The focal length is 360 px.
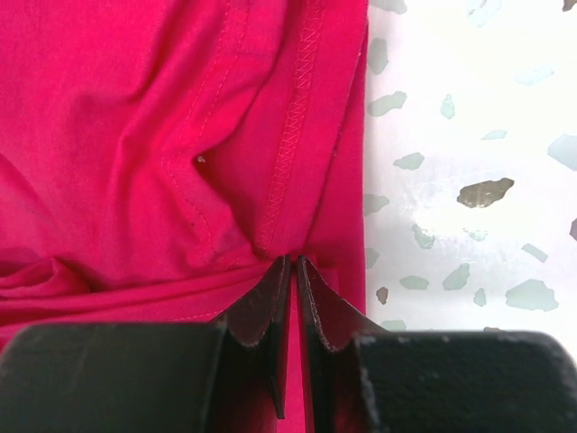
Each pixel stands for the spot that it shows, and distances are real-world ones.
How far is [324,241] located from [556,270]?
9.3 cm

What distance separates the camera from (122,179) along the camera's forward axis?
143 mm

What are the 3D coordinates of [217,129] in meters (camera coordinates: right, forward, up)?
(-0.028, 0.129, 0.034)

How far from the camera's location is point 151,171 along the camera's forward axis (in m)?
0.142

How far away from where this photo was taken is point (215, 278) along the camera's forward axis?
6.02 inches

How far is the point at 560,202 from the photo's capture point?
13.0 cm

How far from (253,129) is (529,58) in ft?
0.318

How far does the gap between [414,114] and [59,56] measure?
0.134 metres

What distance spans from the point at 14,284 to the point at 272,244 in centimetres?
13.2

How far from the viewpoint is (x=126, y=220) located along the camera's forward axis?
0.150 meters

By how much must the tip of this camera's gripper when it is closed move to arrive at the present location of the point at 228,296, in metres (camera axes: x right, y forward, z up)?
(-0.028, 0.006, -0.015)

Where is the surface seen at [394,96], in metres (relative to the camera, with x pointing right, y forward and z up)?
(0.036, 0.129, 0.046)

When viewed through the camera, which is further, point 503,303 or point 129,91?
point 503,303

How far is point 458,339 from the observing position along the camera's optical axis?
0.109 feet

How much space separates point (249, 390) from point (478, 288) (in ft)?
0.430

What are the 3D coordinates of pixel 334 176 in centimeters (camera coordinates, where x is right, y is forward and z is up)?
(1.5, 13.5, 1.7)

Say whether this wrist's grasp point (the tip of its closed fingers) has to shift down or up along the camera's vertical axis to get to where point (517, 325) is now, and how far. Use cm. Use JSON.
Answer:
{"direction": "down", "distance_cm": 2.6}

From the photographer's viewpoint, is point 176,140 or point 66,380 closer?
point 66,380

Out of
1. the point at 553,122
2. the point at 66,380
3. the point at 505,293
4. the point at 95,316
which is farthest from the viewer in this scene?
the point at 95,316

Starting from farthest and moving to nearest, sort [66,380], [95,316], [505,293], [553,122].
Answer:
[95,316] > [505,293] > [553,122] > [66,380]

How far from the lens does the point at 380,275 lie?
154 millimetres

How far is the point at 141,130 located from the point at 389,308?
127mm

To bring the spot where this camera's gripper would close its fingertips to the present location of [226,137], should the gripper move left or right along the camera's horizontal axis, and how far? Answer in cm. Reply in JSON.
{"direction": "left", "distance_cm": 2.4}

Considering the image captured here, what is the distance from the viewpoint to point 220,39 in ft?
0.391

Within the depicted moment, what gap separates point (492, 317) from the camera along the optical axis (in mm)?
151

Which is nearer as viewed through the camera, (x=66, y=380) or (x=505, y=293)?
(x=66, y=380)

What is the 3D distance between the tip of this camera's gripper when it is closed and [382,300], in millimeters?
45
